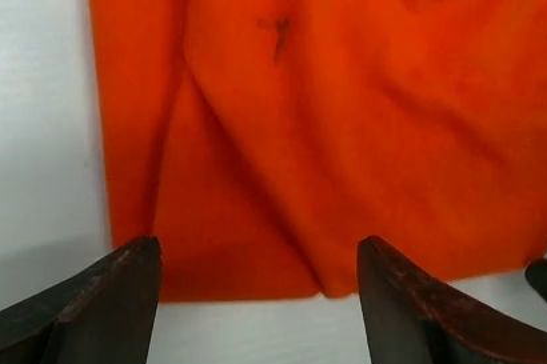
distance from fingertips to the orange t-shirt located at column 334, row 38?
0.093 m
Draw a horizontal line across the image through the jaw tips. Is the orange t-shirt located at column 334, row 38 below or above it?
above
